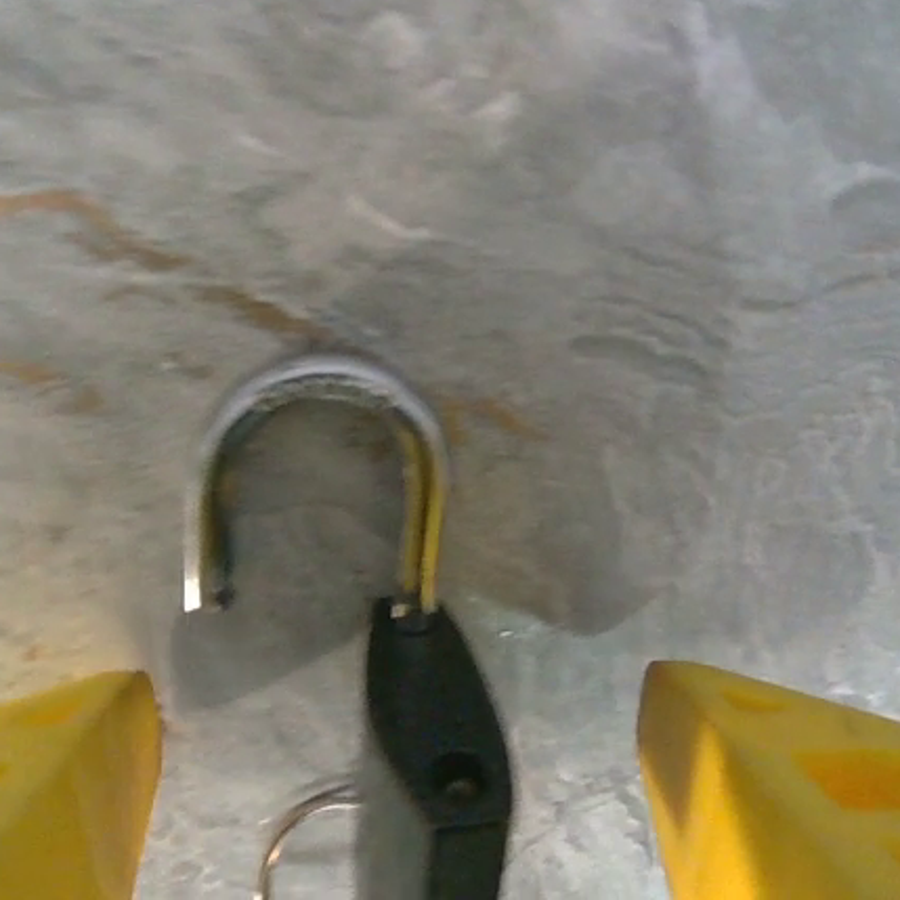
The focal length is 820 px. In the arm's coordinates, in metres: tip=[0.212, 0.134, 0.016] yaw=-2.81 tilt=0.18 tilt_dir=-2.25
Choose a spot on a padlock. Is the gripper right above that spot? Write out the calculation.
Padlock: at (433, 794)
Where the gripper would land: (400, 707)
Offset right in the image ≈ -0.001 m
Offset up in the image ≈ 0.010 m (as if seen from straight overhead; perspective puts the point's pixel below the landing spot)
Image right, in the arm's axes = (cos(yaw), sin(yaw)) = (cos(-2.81), sin(-2.81)) = (-0.946, -0.326)
Image up, in the arm's axes = (-sin(yaw), cos(yaw)) = (0.326, -0.946)
Move = offset right × image right + offset up × image up = -0.001 × (-0.946, -0.326) + 0.010 × (0.326, -0.946) = (0.004, -0.009) m
New position = tip + move = (0.212, 0.134) + (0.004, -0.009) = (0.216, 0.125) m
Length of the move = √(0.004² + (-0.009)²) = 0.010 m
Lined up (within 0.02 m)? 0.010 < 0.02, so yes
